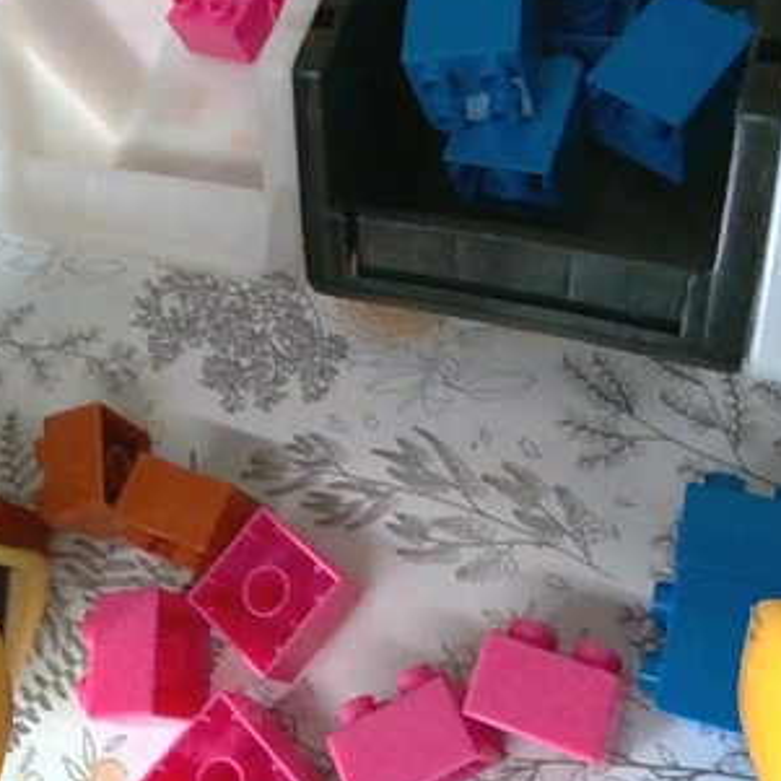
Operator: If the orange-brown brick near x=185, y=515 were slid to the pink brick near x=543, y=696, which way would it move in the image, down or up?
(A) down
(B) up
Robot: A
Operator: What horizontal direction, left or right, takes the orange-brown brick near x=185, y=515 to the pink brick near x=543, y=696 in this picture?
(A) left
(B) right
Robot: B
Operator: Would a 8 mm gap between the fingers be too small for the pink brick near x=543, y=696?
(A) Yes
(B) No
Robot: A
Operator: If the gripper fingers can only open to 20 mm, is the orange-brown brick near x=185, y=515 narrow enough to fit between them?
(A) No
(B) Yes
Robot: A
